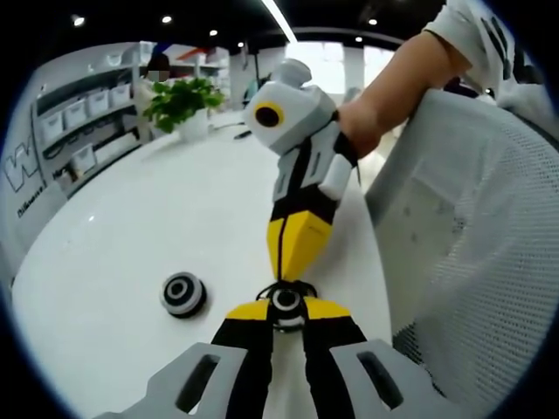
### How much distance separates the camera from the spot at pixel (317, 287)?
15.0 cm

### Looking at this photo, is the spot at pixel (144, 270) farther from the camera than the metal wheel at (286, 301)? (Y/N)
Y

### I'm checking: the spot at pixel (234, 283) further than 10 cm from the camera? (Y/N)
Y

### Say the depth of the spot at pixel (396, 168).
22.3 cm

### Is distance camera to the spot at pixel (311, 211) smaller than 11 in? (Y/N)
Y

